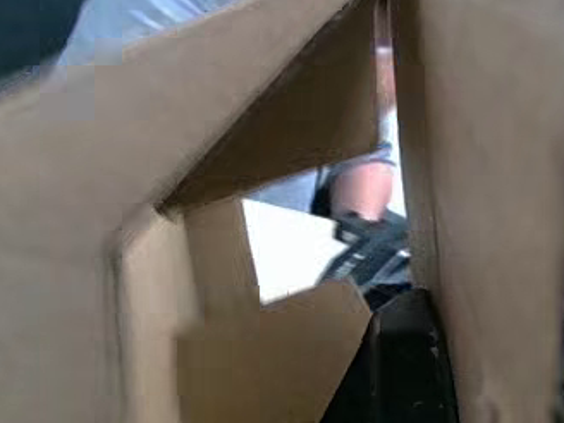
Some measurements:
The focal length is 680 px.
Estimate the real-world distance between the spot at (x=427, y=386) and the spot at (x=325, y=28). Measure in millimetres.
36 mm

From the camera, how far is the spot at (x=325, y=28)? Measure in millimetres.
62 mm

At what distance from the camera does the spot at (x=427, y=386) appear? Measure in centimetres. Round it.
7 cm

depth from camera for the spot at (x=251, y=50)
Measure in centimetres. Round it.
6 cm

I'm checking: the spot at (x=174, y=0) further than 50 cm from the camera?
Yes

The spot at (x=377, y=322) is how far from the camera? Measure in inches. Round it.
3 in

